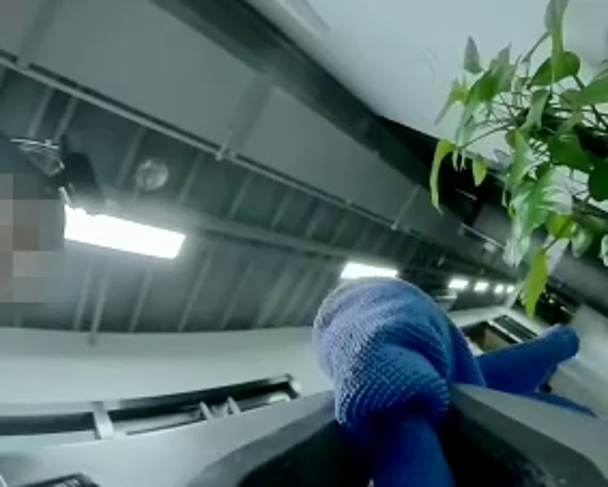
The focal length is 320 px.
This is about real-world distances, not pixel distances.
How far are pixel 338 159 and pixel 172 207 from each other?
139.1 cm

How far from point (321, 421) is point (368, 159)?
3.079m

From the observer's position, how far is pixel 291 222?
337.1cm

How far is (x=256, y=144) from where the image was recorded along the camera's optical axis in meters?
2.334

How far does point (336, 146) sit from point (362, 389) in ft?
9.109

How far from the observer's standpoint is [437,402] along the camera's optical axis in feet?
0.246

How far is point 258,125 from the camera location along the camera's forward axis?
7.436 feet

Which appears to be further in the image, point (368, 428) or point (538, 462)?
point (368, 428)

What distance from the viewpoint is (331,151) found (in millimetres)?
2709

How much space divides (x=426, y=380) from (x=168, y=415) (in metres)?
2.954

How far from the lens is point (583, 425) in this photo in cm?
5.3

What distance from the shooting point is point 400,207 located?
3635mm

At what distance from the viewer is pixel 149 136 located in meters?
1.995

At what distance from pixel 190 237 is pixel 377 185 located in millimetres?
1813

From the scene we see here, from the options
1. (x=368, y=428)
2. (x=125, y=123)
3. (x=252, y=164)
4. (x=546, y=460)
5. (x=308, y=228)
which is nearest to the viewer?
(x=546, y=460)

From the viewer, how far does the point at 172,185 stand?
2.431 m

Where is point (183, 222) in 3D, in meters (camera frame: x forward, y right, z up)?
(2.615, -0.946, 0.159)

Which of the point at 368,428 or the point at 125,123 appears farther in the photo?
the point at 125,123

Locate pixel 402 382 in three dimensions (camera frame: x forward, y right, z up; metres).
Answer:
(0.075, 0.023, -0.035)

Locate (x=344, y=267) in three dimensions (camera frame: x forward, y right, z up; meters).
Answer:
(3.986, 0.489, -0.293)

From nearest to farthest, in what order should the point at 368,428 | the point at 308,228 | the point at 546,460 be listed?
the point at 546,460 → the point at 368,428 → the point at 308,228

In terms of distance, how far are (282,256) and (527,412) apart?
346.1cm
